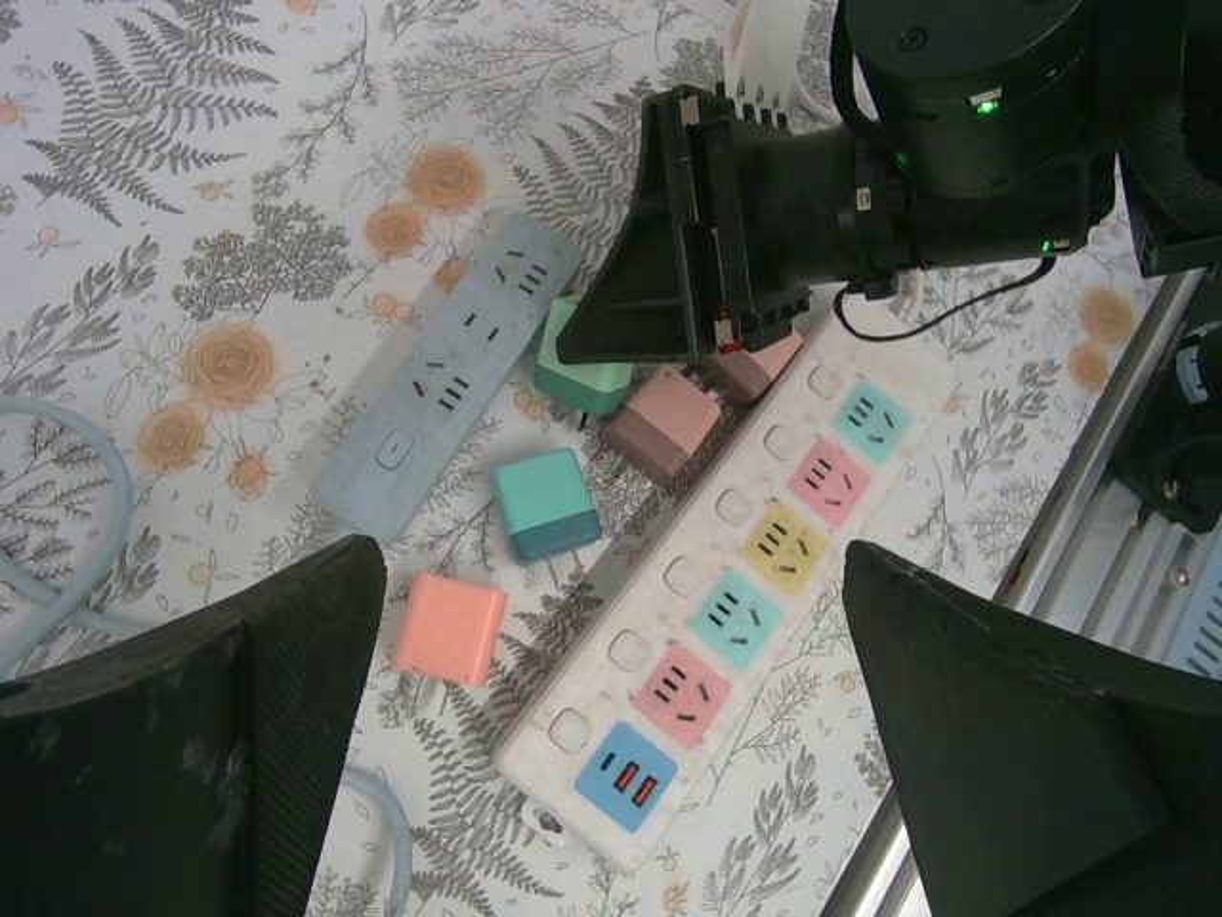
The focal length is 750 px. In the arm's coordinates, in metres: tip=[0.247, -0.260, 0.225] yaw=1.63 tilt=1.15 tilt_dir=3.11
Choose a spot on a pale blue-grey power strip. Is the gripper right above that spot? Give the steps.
Pale blue-grey power strip: pixel (401, 444)
Where the gripper would land: (529, 618)
Error right in the picture ≈ -0.061 m
Error up in the picture ≈ 0.074 m
Picture right, in the arm's axes = (cos(yaw), sin(yaw)) = (cos(1.63), sin(1.63)) = (-0.059, 0.998)
Picture up, in the arm's axes = (-sin(yaw), cos(yaw)) = (-0.998, -0.059)
Move = error right × picture right + error up × picture up = -0.061 × (-0.059, 0.998) + 0.074 × (-0.998, -0.059) = (-0.070, -0.065) m
Target = tip + move = (0.247, -0.260) + (-0.070, -0.065) = (0.177, -0.325) m
Length of the move = √((-0.070)² + (-0.065)²) = 0.096 m
Lined up (within 0.02 m)? 0.096 ≥ 0.02, so no
